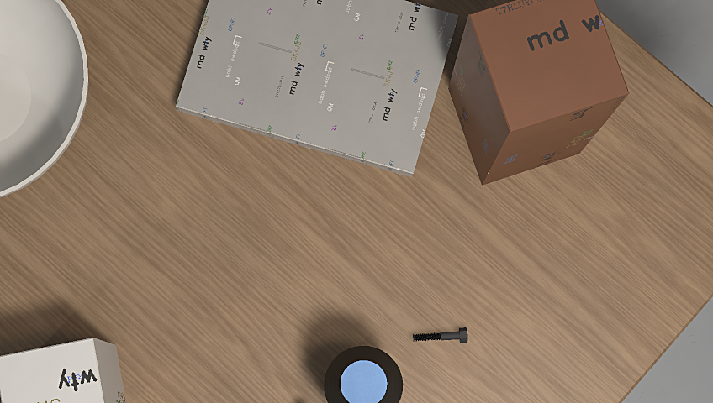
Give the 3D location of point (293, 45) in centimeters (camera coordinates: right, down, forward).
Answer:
(-4.6, -11.5, 108.4)

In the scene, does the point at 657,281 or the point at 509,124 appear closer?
the point at 509,124

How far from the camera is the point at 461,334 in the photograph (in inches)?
41.74

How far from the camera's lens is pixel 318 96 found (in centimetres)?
107.9

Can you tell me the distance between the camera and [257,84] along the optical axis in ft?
3.543

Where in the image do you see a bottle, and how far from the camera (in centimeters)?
[363, 377], 94.4 centimeters

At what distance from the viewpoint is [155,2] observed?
1107 mm

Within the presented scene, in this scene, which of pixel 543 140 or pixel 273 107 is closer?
pixel 543 140

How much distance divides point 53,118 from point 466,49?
1.061ft

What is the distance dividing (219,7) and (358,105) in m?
0.127

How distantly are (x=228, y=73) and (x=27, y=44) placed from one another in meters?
0.153

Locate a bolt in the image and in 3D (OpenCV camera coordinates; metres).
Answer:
(444, 336), at (0.063, 0.097, 1.062)

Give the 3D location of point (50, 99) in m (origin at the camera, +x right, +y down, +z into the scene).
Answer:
(-0.226, -0.076, 1.087)

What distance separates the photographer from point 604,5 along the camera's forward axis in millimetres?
1881

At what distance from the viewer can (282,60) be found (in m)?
1.083

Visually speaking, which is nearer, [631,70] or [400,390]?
[400,390]

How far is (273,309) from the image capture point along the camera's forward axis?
42.21 inches

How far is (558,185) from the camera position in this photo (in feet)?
3.563

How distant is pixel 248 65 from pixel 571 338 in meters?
0.310
